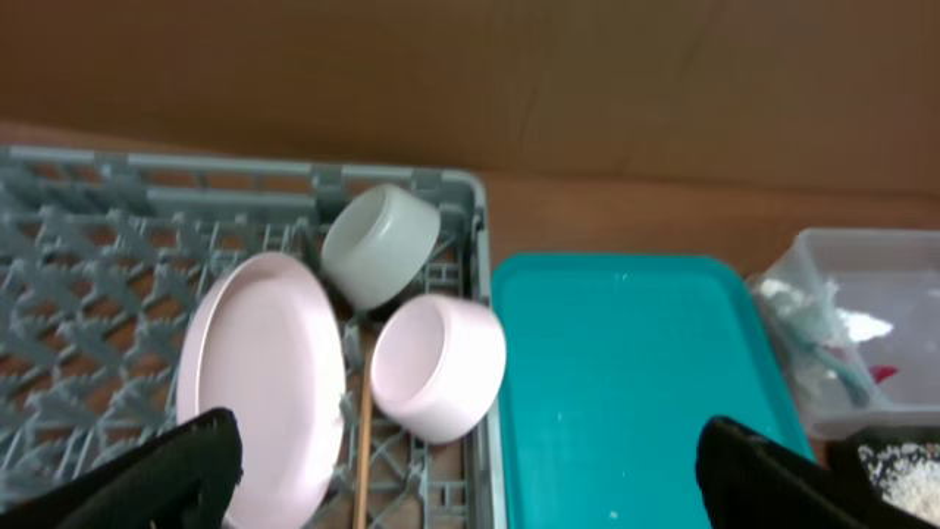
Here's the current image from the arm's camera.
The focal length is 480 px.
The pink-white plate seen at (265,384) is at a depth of 333 mm.
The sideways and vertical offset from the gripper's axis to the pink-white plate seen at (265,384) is 144 mm left and 149 mm down.
